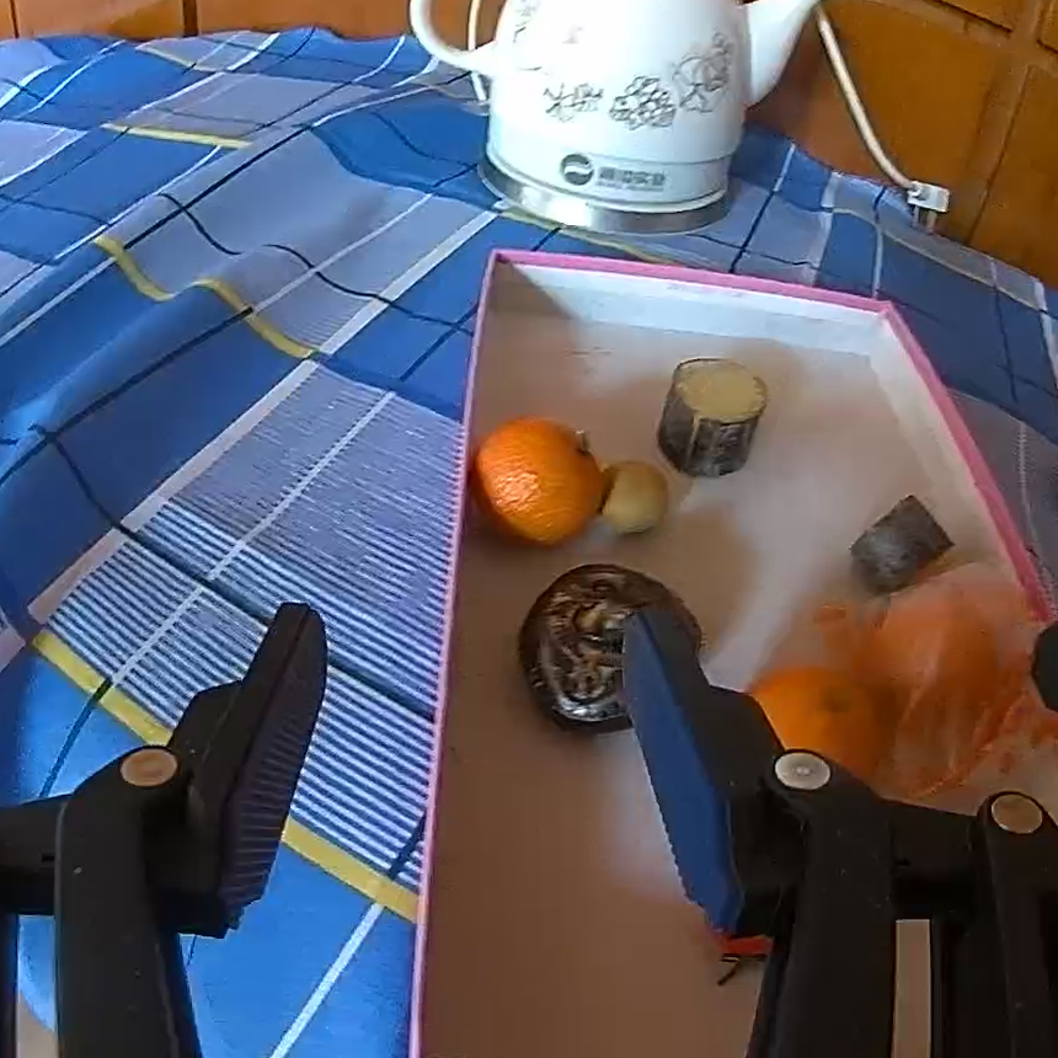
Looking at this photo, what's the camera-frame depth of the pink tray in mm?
Close to 132 mm.
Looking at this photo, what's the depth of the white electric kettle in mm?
Close to 342 mm.
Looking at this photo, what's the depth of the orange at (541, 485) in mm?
Close to 212 mm.
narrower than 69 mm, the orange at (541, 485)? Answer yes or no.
yes
